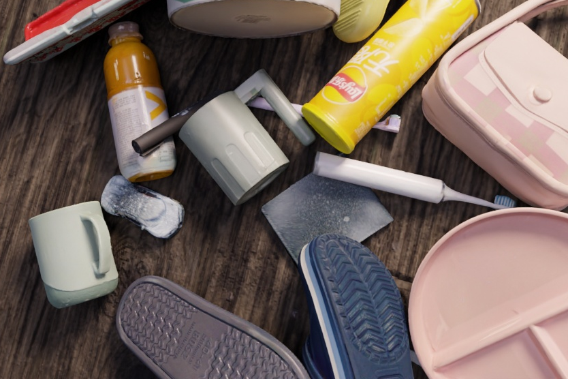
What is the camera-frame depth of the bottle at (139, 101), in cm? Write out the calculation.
Opposite edges: (122, 21), (151, 180)
True span across the view ~ 19.1 cm
Apparent span = sqrt((151 - 122)**2 + (180 - 21)**2) = 162 px
Focal length ~ 620 px
Depth = focal length * true span / apparent span = 620 * 19.1 / 162 = 73.1 cm
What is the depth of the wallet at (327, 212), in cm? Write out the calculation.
Opposite edges: (285, 249), (373, 192)
True span across the view ~ 11.8 cm
Apparent span = sqrt((373 - 285)**2 + (249 - 192)**2) = 105 px
Depth = focal length * true span / apparent span = 620 * 11.8 / 105 = 69.7 cm
